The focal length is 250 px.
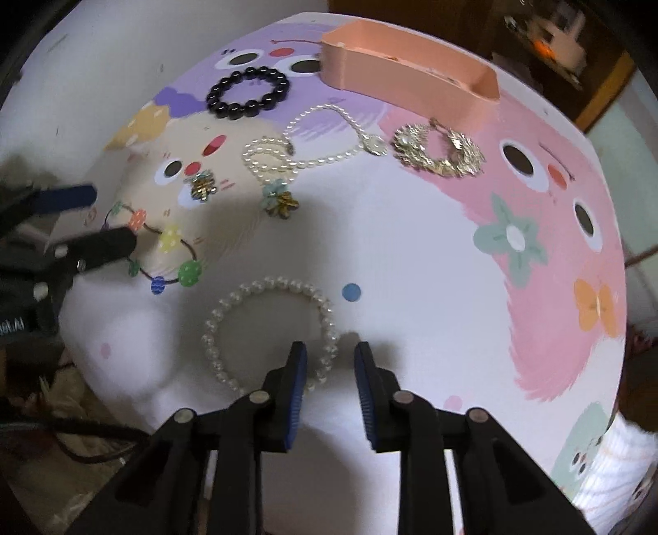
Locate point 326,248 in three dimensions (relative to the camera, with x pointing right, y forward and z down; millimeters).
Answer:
(-2, 145, -20)

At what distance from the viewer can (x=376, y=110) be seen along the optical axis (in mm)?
180

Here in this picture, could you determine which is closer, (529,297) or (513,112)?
(529,297)

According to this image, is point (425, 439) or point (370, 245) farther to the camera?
point (370, 245)

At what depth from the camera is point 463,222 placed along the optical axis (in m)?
0.153

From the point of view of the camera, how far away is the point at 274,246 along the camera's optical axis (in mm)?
145

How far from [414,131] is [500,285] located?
0.455 feet

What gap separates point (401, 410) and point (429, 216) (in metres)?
0.125

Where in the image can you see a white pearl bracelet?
(267, 333)

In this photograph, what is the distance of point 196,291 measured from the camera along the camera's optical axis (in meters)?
0.137

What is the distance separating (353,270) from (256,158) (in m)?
0.109

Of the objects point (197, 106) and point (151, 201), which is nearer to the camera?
point (151, 201)

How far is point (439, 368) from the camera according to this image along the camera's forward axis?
0.128 meters

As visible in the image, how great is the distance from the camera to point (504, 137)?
18.4cm

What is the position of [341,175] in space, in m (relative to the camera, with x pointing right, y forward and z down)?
(0.008, 0.159, -0.072)

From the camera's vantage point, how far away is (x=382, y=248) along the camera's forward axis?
0.146m

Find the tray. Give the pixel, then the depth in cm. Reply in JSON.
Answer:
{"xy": [407, 88], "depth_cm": 16.0}

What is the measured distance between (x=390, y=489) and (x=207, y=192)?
0.226 m

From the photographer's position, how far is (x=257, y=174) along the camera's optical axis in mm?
158
